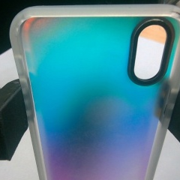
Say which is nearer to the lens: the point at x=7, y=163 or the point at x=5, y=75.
The point at x=7, y=163.

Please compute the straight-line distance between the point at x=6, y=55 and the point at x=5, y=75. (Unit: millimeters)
About 99 mm.

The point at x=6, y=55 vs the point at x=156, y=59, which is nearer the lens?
The point at x=156, y=59.

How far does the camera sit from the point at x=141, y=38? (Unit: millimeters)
About 435 mm.

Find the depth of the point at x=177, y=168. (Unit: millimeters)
About 230 mm.

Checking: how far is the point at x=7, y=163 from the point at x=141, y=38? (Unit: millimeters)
About 415 mm.

